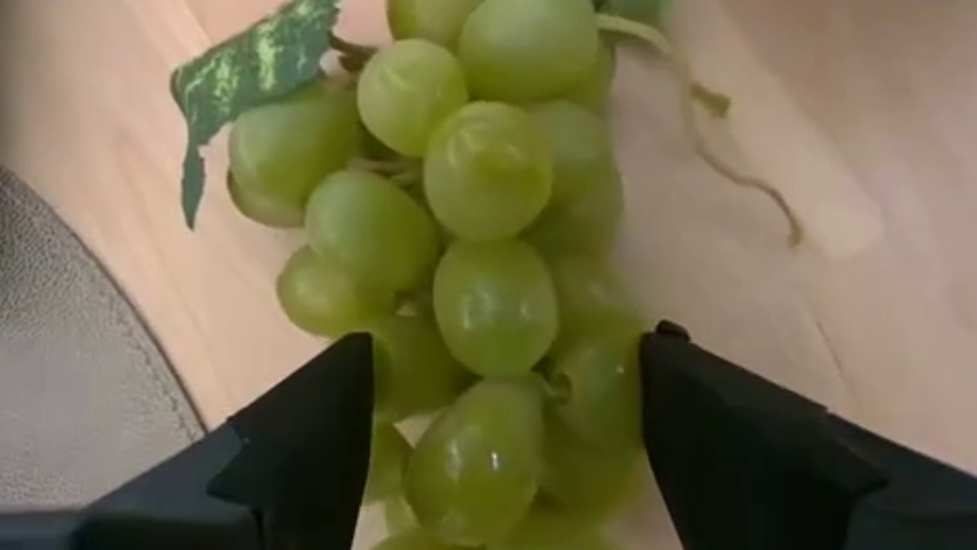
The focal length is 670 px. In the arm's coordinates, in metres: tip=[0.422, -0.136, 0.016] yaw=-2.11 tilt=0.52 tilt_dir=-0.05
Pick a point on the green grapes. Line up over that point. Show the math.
Green grapes: pixel (484, 271)
Where the gripper would land: (515, 359)
Error right in the picture ≈ -0.001 m
Error up in the picture ≈ 0.013 m
Picture right, in the arm's axes = (cos(yaw), sin(yaw)) = (cos(-2.11), sin(-2.11)) = (-0.513, -0.858)
Picture up, in the arm's axes = (-sin(yaw), cos(yaw)) = (0.858, -0.513)
Move = error right * picture right + error up * picture up = -0.001 * (-0.513, -0.858) + 0.013 * (0.858, -0.513) = (0.012, -0.006) m
Target = tip + move = (0.422, -0.136) + (0.012, -0.006) = (0.434, -0.142) m
Distance to move = sqrt(0.012^2 + (-0.006)^2) = 0.013 m
Lined up already (within 0.02 m)? 0.013 < 0.02, so yes
